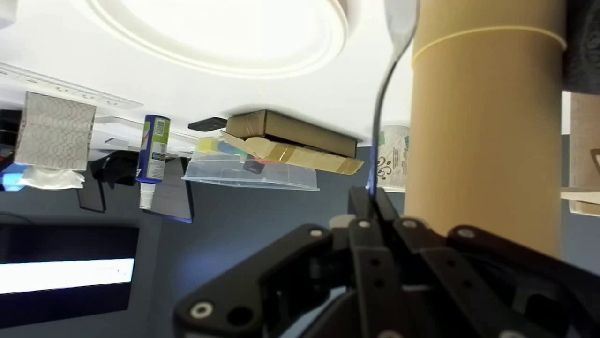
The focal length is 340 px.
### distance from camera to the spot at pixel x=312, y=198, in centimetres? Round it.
202

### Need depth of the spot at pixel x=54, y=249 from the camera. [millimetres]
2455

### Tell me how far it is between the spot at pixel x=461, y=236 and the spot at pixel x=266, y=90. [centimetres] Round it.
41

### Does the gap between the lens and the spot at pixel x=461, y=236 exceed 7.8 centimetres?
Yes

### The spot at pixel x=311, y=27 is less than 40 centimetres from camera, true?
Yes

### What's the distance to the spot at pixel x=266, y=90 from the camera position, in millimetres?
488

